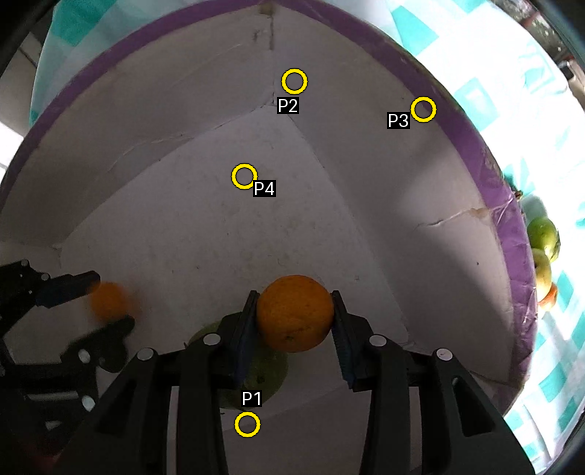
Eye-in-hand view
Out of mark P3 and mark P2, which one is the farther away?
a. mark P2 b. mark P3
a. mark P2
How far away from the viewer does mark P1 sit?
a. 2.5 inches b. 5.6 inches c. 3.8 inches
b. 5.6 inches
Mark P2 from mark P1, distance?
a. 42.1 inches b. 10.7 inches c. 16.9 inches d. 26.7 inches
b. 10.7 inches
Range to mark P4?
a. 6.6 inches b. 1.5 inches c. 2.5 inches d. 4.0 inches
a. 6.6 inches
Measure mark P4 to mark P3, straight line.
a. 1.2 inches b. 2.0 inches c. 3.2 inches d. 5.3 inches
d. 5.3 inches
